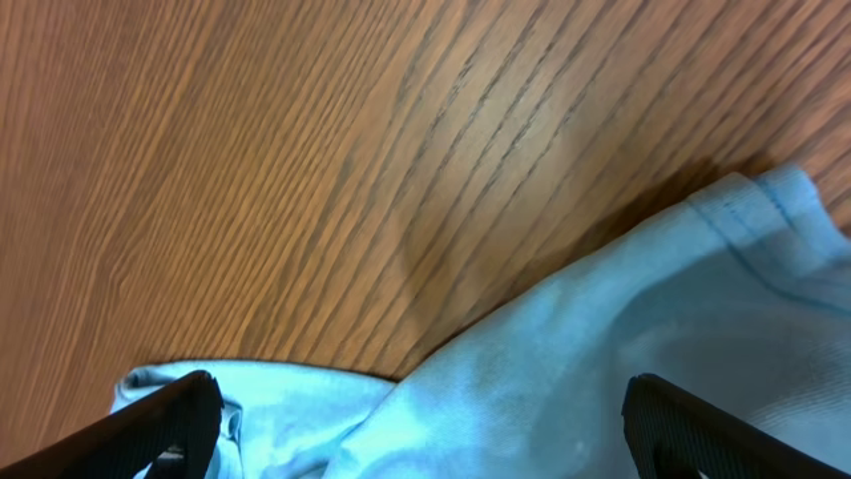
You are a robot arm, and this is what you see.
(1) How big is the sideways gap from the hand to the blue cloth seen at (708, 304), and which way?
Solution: 0.10 metres right
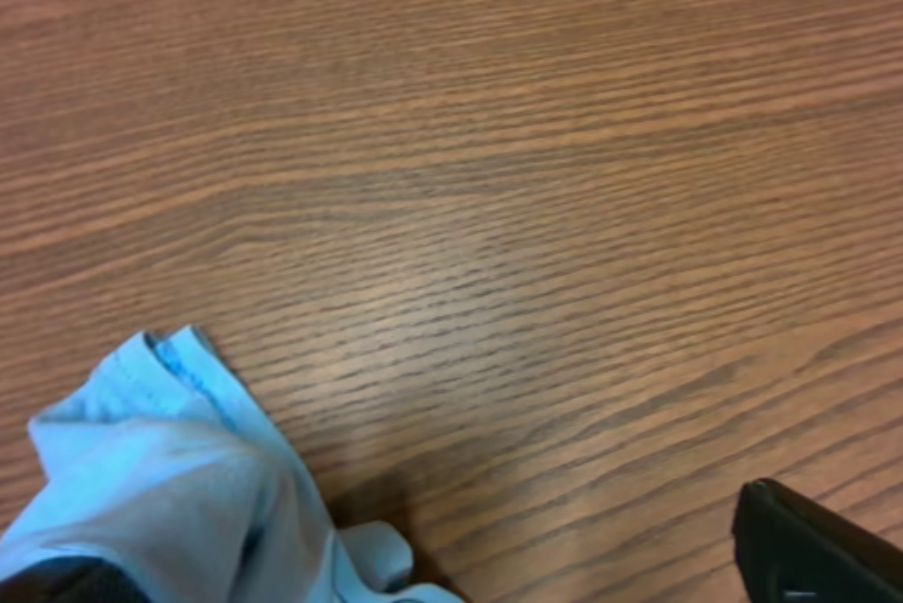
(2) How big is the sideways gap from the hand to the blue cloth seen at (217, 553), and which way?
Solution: 0.04 metres left
